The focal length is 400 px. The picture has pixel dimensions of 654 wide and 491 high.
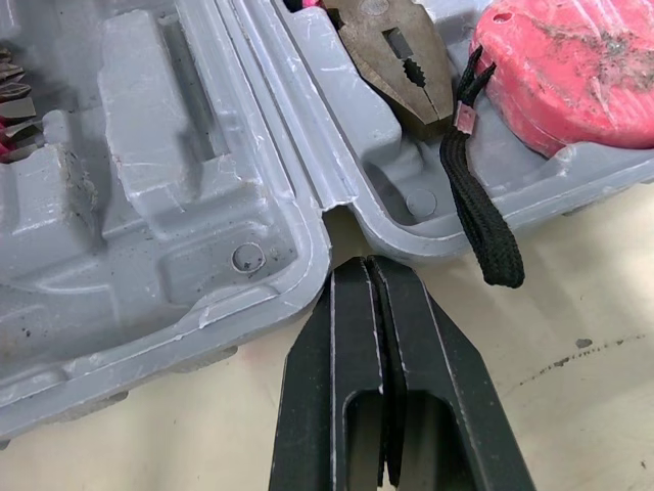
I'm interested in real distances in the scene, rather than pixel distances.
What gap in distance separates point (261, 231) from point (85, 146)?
0.183 ft

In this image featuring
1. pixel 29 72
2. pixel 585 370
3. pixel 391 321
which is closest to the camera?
pixel 391 321

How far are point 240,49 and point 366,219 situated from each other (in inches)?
2.41

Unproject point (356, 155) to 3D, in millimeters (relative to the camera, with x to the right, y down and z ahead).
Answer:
(8, -21, 96)

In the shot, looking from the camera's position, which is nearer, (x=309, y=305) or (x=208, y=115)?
(x=309, y=305)

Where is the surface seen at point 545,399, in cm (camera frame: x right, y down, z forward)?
(5.2, 3.7, 9.2)

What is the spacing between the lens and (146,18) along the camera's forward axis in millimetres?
117

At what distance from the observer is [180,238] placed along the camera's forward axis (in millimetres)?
104

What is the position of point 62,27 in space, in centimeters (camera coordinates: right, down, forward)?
(-8.4, -7.0, 12.8)

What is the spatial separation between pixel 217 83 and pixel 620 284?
119mm

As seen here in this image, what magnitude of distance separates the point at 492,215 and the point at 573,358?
0.045 metres

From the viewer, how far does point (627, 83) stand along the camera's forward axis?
9.8cm

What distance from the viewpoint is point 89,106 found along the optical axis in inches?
4.68

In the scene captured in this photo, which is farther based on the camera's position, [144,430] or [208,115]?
[208,115]

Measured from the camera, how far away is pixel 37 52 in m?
0.125

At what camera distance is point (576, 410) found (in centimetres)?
9.1

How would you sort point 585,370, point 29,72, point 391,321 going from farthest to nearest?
point 29,72 → point 585,370 → point 391,321

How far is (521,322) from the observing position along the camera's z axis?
9.9 centimetres

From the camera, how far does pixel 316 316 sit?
7.8 cm

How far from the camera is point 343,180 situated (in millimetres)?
91

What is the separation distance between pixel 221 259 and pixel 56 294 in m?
0.042

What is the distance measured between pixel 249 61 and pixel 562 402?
115mm
